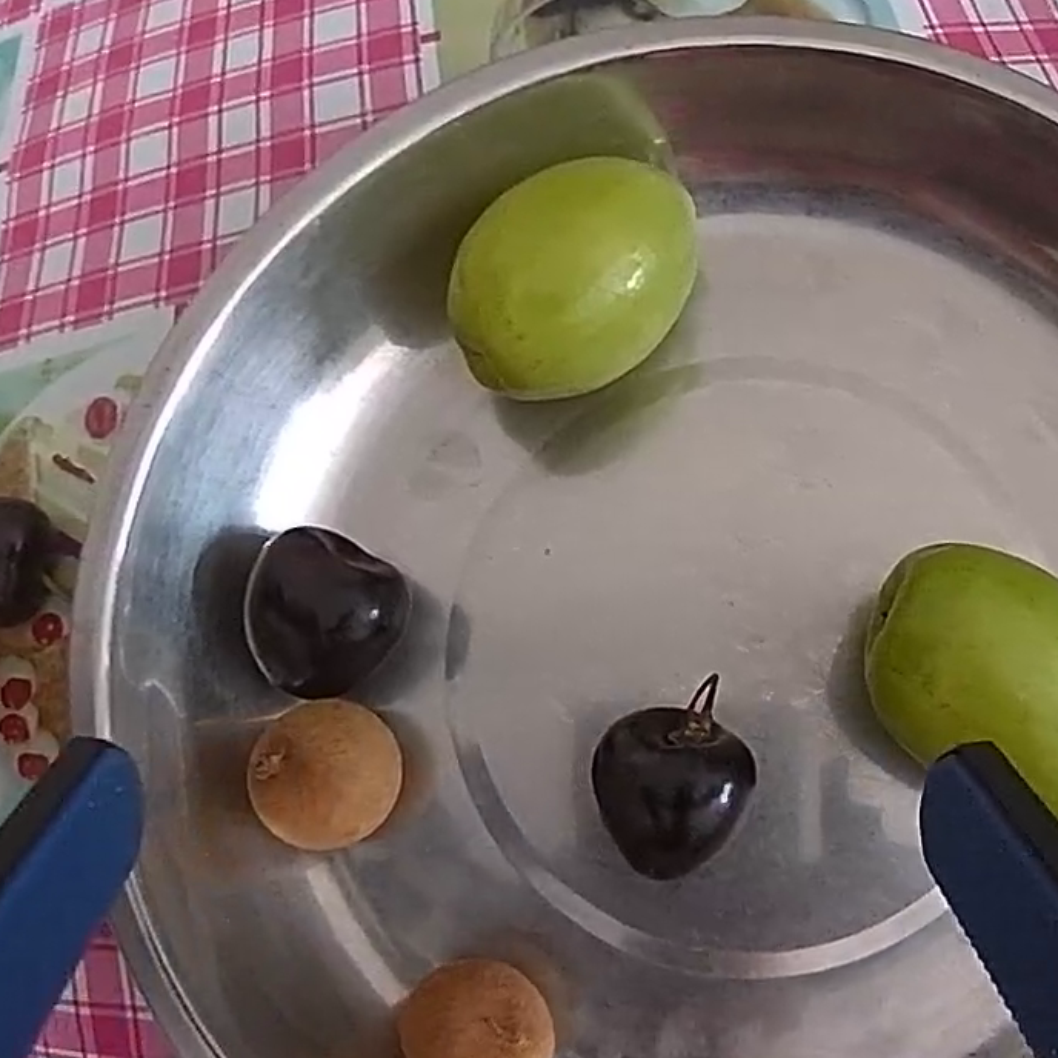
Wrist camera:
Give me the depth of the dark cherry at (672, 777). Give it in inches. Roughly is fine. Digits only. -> 5
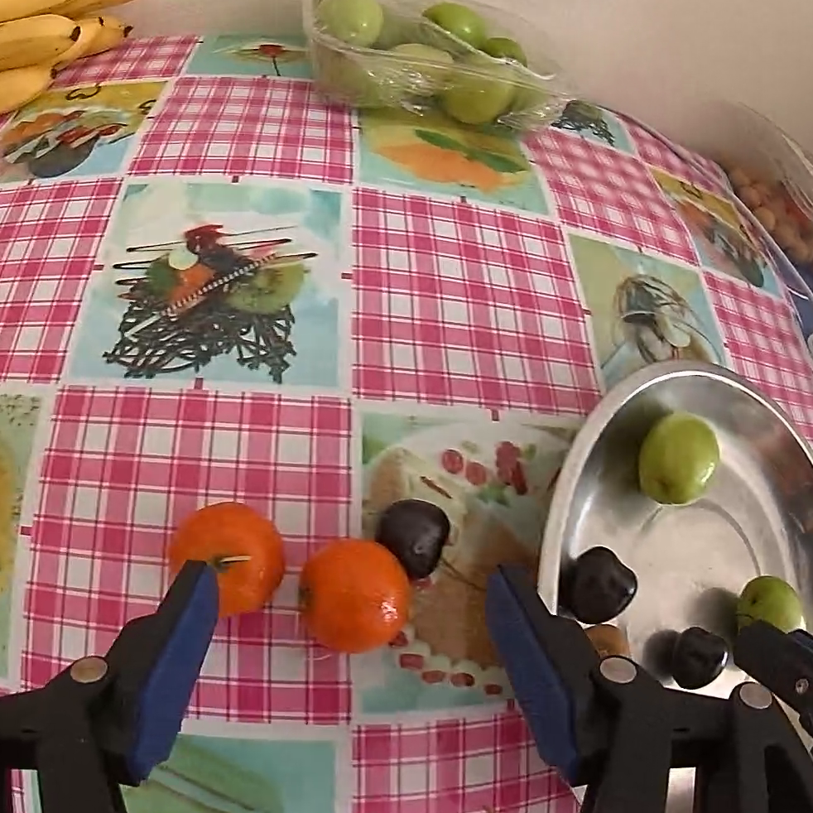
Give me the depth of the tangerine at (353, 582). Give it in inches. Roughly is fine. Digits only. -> 6
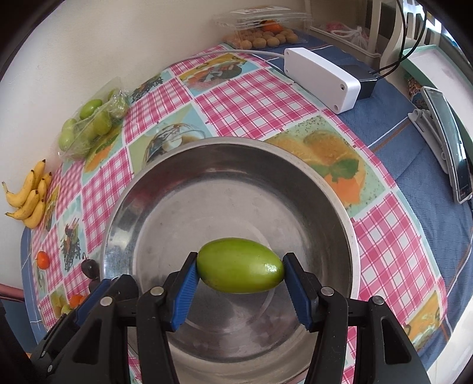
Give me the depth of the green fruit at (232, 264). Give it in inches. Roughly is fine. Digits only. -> 4
